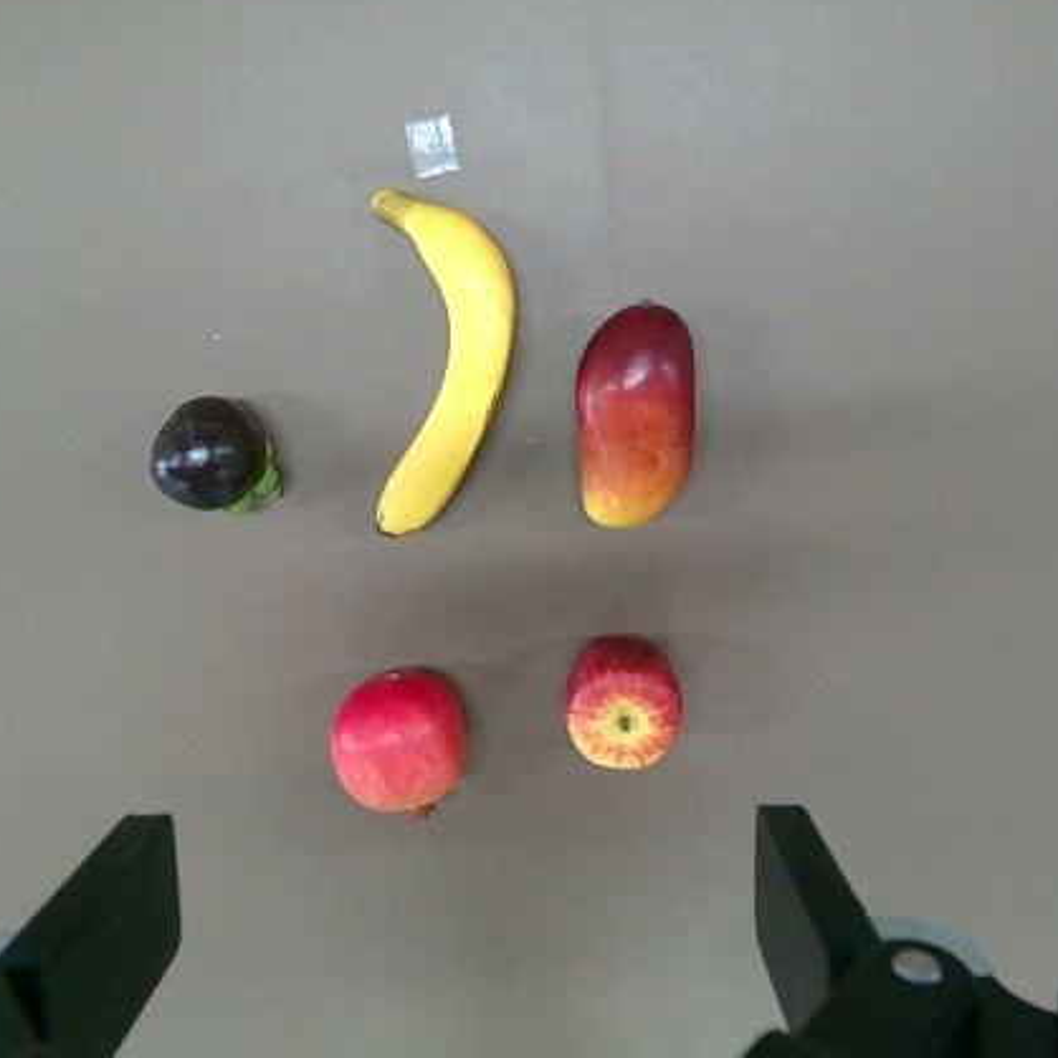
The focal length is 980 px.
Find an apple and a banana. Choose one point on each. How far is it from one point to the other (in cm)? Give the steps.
Apple: at (623, 697), depth ~ 52.7 cm
Banana: at (466, 267), depth ~ 51.6 cm
Offset in the image plane ~ 24.4 cm
Depth offset = 52.7 - 51.6 = 1.1 cm
Straight-line distance = sqrt(offset in the image plane**2 + depth offset**2) = sqrt(24.4**2 + 1.1**2) = 24.4 cm
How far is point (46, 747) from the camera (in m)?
0.62
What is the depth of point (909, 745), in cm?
59.3
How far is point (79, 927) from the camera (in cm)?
11.8
